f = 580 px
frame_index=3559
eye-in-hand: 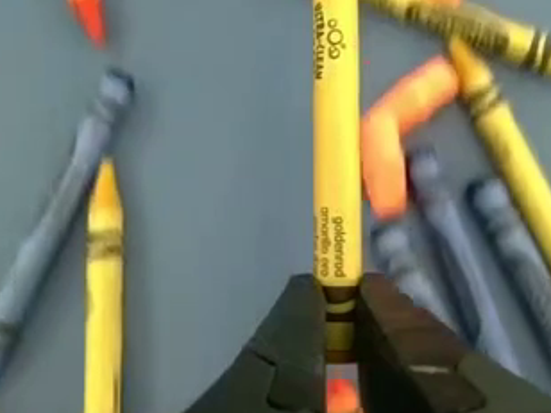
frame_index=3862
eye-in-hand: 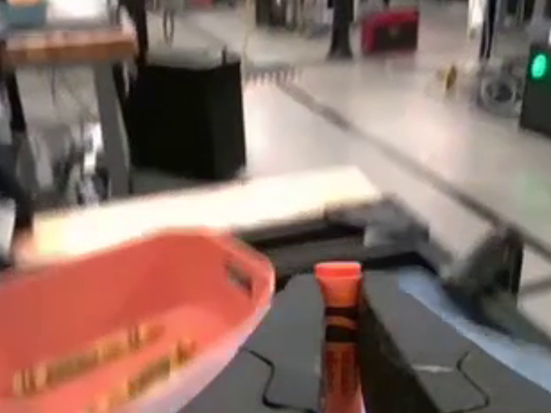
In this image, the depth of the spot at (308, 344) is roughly 0.08 m.
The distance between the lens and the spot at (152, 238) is 0.36 m.
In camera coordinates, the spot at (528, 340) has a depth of 0.32 m.
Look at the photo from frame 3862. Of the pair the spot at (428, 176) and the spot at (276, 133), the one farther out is the spot at (276, 133).
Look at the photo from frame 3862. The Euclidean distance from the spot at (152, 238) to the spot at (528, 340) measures 0.22 m.
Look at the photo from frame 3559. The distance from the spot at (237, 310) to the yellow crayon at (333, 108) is 0.06 m.
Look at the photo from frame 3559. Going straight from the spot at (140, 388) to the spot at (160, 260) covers 0.03 m.
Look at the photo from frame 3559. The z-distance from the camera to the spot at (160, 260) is 0.15 m.
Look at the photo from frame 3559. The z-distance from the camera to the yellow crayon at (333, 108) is 0.10 m.
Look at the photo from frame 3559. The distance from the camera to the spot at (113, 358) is 0.14 m.
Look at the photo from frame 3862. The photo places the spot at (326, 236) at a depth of 0.45 m.
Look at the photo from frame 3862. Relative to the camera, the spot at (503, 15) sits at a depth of 4.04 m.
